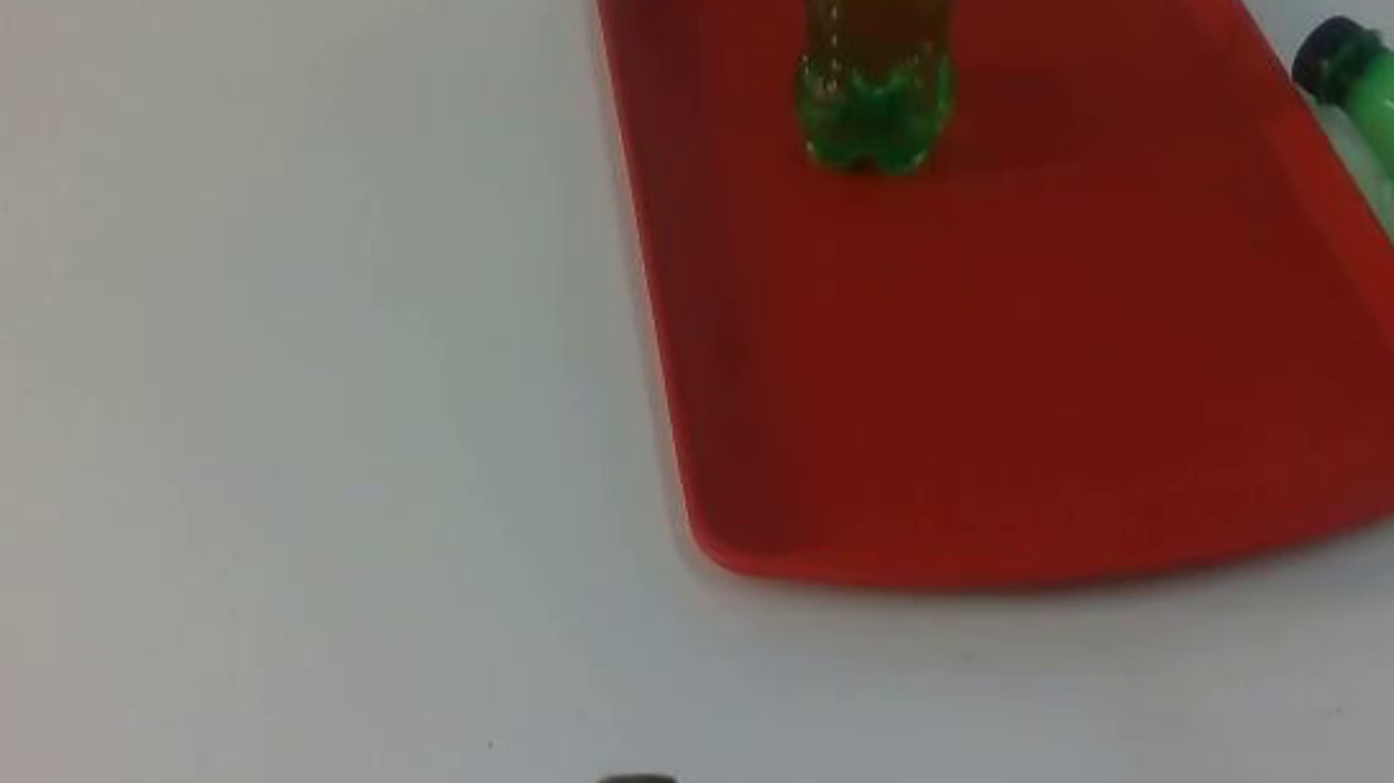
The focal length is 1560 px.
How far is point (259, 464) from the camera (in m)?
0.507
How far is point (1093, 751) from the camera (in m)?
0.436
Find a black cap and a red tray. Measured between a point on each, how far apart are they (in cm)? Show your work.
Black cap: pixel (1341, 44), depth ≈ 57.5 cm
Red tray: pixel (1131, 339), depth ≈ 53.3 cm
Offset in the image plane ≈ 13.9 cm
Depth offset = 57.5 - 53.3 = 4.2 cm
Straight-line distance = √(offset in the image plane² + depth offset²) = √(13.9² + 4.2²) = 14.5 cm
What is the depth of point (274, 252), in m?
0.571
